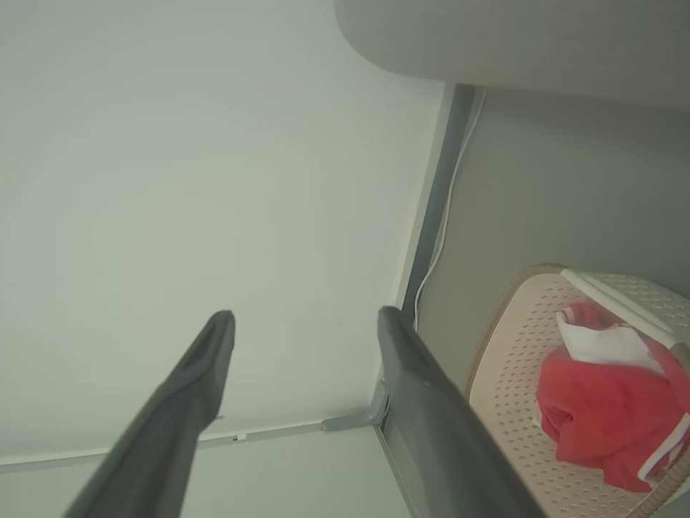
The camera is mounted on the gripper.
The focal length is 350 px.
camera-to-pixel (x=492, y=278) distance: 28.2 inches
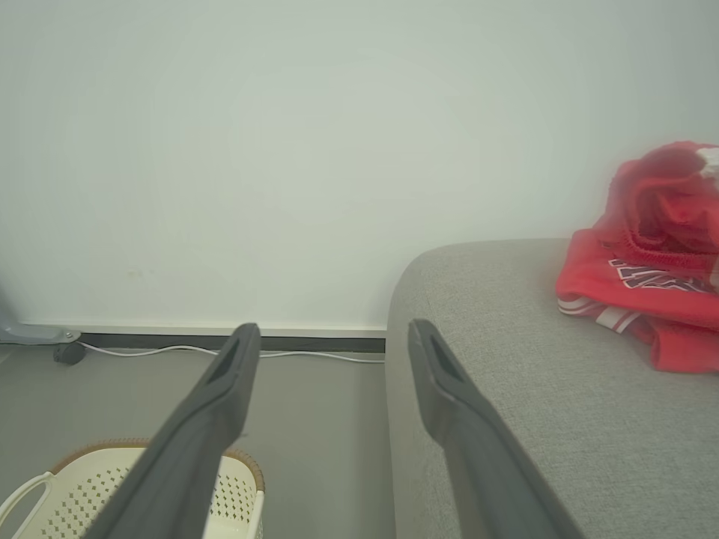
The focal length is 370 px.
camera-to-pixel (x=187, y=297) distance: 32.5 inches
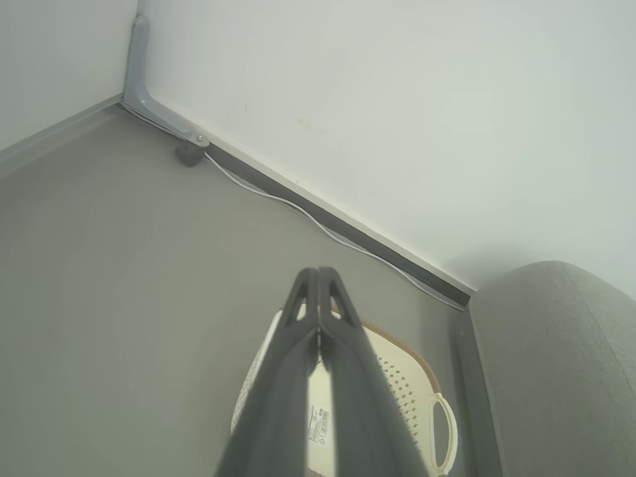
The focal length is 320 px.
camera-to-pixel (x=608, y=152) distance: 24.9 inches
